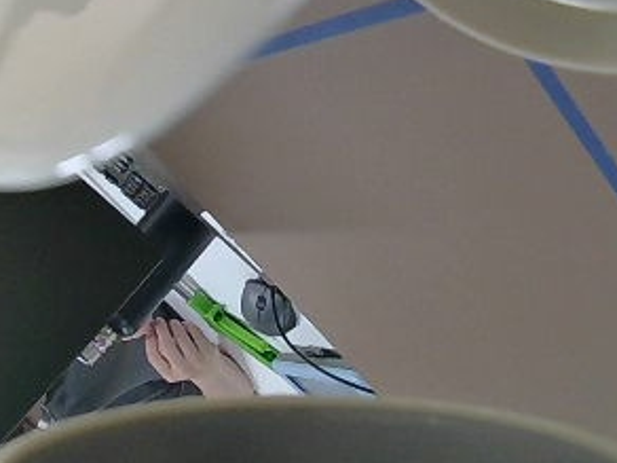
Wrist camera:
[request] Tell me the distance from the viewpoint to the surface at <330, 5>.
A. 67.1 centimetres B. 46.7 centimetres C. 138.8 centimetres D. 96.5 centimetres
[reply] B
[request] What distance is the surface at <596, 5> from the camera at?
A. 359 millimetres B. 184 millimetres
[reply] B
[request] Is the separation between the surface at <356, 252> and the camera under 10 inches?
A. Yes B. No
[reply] B
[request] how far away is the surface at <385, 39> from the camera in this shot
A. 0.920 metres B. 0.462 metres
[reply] B
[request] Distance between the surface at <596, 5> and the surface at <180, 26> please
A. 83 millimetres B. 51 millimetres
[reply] A
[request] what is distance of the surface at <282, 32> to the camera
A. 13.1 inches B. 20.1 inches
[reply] B
